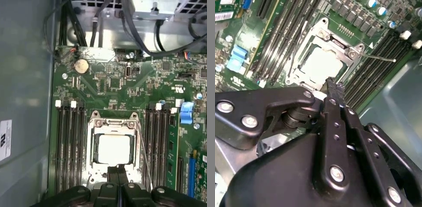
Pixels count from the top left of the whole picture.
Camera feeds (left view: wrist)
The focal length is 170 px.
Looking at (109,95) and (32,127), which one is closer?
(32,127)

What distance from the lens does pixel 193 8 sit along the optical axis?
24.4 cm

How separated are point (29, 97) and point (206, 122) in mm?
241

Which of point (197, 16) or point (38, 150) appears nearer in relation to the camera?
point (38, 150)

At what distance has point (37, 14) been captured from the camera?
18.5cm

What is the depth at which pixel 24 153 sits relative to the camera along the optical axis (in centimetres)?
16.9

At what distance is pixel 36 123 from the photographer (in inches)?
7.78

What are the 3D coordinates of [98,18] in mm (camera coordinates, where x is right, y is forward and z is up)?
(-7, 263, 130)

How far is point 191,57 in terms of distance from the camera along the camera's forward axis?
0.250 metres

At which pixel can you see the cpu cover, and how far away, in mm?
[114, 122], 239 mm

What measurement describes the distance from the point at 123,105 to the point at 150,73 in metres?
0.061

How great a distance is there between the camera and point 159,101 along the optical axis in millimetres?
246

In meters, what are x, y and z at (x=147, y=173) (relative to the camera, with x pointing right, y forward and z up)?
(0.063, 0.241, -0.100)

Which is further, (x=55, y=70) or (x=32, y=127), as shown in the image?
(x=55, y=70)

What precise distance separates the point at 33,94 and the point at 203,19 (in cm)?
27.6

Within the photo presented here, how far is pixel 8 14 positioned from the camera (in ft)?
0.425

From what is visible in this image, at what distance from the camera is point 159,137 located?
240mm

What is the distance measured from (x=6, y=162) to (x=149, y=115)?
0.180 meters

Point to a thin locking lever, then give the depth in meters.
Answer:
(146, 159), 0.240 meters
